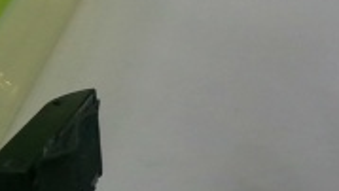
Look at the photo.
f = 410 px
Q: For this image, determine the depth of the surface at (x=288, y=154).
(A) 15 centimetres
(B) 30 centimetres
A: (A) 15 centimetres
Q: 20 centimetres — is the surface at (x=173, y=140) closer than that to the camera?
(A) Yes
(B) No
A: (A) Yes
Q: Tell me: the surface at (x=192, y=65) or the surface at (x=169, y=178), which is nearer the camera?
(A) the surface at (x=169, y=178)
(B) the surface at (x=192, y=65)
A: (A) the surface at (x=169, y=178)
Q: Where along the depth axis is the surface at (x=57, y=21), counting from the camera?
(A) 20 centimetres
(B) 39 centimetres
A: (A) 20 centimetres
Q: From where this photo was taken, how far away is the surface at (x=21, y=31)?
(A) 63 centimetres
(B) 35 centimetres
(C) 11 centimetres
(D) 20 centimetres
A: (D) 20 centimetres
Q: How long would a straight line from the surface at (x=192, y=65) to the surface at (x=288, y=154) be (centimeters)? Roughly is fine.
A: 6 centimetres.
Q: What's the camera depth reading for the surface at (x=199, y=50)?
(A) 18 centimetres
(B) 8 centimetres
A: (A) 18 centimetres
